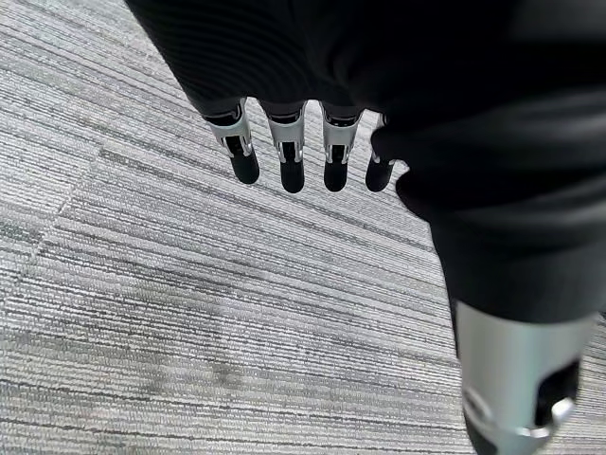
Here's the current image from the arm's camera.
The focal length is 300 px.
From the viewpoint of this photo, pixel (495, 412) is 7.6 cm away.
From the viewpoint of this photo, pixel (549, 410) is 7.2 cm away.
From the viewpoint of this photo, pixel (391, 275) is 39.6 cm away.
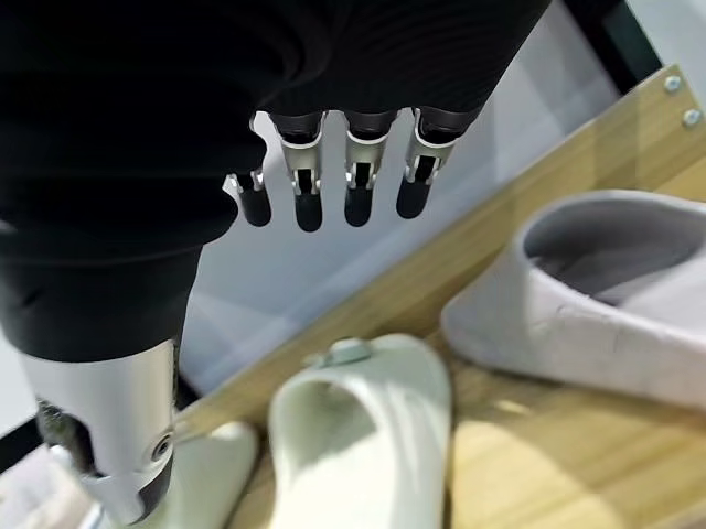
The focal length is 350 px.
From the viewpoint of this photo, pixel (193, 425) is 38.4 cm away.
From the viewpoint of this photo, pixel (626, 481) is 14.8 cm away.
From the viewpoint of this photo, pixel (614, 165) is 26.0 cm away.
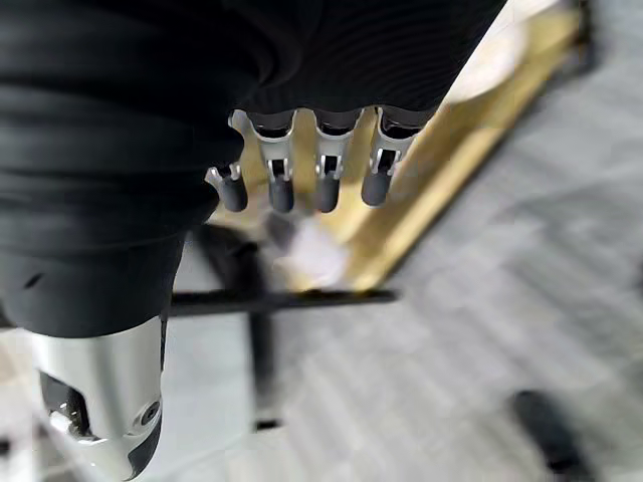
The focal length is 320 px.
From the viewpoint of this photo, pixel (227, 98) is 5.4 cm away.
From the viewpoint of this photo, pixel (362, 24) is 5.8 cm away.
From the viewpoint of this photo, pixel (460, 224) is 64.0 cm away.
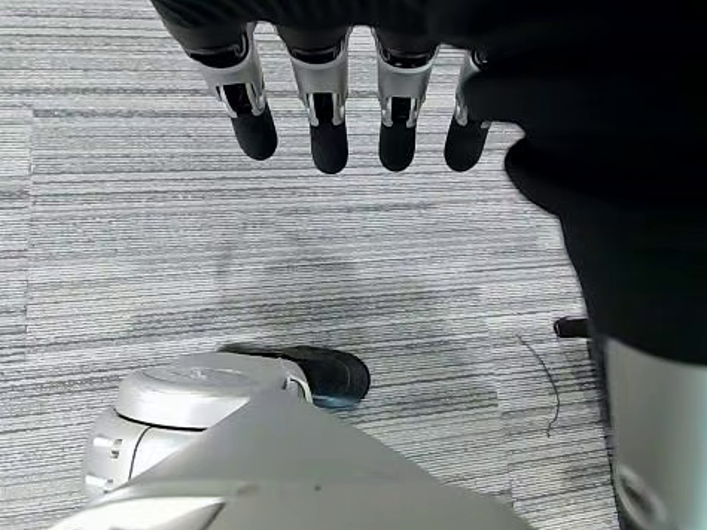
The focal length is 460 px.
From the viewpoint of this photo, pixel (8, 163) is 54.5 cm away.
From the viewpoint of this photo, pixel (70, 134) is 56.1 cm away.
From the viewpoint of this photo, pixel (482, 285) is 60.8 cm away.
